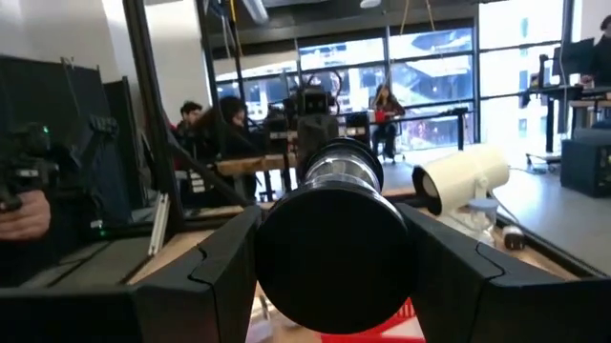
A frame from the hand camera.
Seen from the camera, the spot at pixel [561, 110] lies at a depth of 3.3 m.
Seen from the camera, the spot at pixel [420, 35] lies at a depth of 4.0 m.
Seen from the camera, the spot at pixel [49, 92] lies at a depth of 2.6 m.
